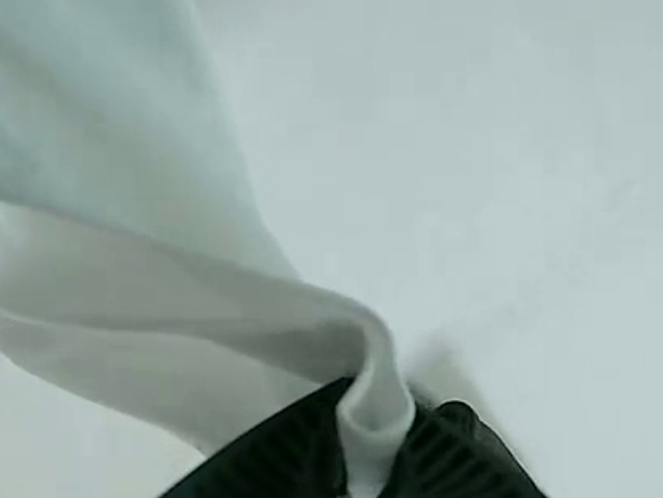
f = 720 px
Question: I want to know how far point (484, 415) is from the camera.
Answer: 286 mm

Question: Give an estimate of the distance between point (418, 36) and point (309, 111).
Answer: 48 mm

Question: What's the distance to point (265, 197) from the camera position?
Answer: 252 mm

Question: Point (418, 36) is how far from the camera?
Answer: 259 mm

